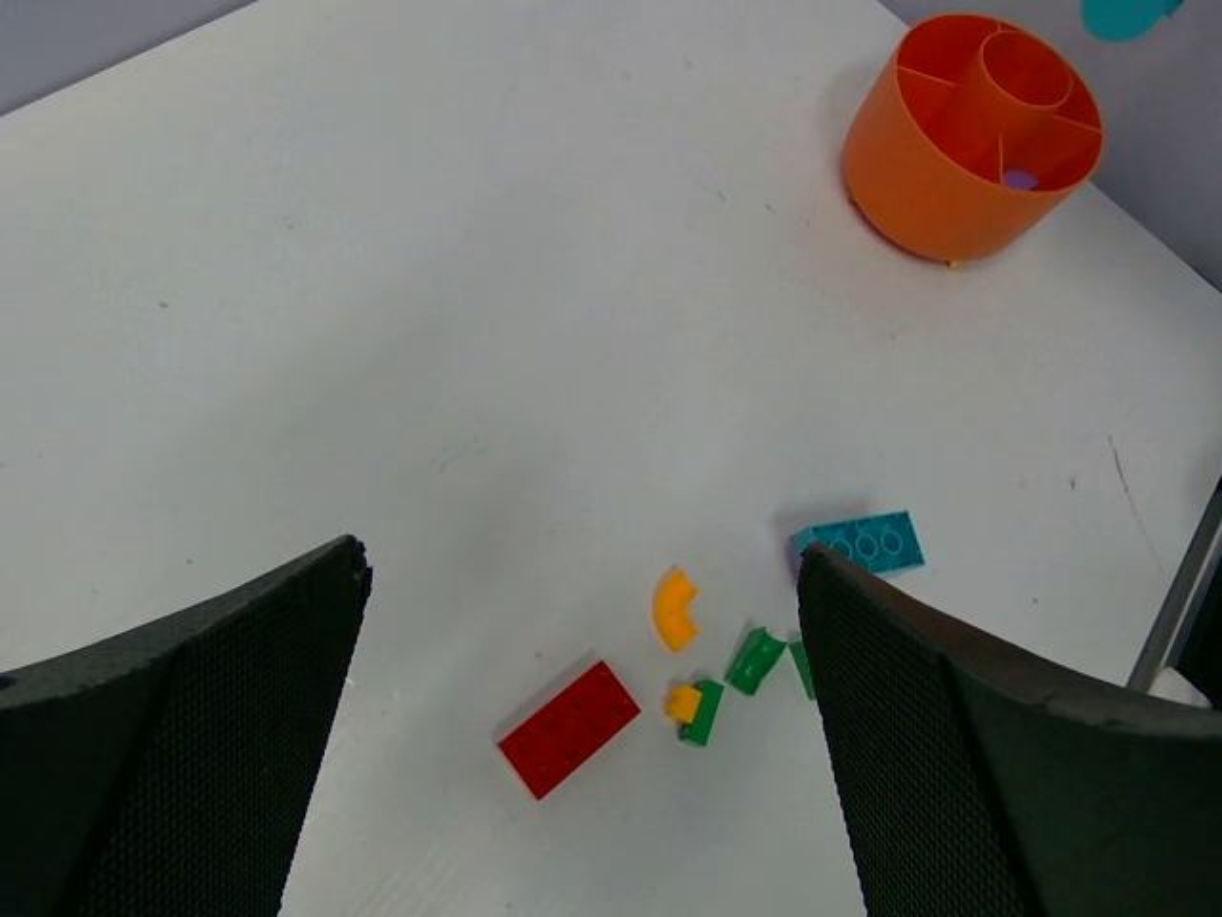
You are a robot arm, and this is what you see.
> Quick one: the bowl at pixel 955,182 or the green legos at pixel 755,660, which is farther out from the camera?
When the green legos at pixel 755,660 and the bowl at pixel 955,182 are compared by camera distance, the farther is the bowl.
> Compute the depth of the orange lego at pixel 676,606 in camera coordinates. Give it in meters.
The orange lego at pixel 676,606 sits 0.397 meters from the camera.
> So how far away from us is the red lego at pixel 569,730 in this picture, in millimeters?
The red lego at pixel 569,730 appears at a camera distance of 350 millimeters.
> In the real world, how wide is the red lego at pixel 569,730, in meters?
To grasp the red lego at pixel 569,730, the gripper must open about 0.031 meters.
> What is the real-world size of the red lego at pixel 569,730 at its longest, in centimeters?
The span of the red lego at pixel 569,730 along its longest direction is 6.2 centimeters.
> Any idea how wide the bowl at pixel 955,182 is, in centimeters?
The bowl at pixel 955,182 is approximately 13.8 centimeters in width.
